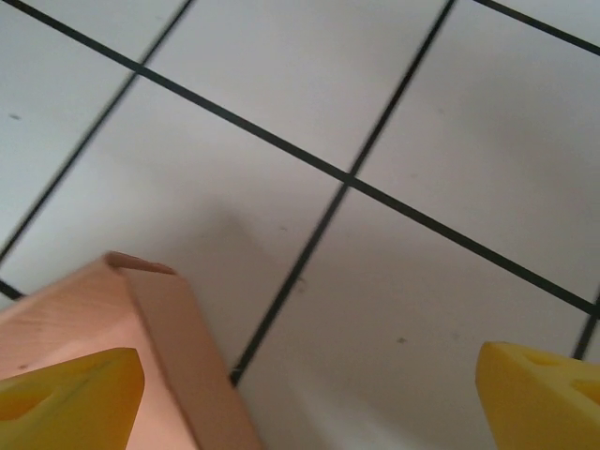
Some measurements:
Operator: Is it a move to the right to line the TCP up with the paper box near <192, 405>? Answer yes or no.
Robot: no
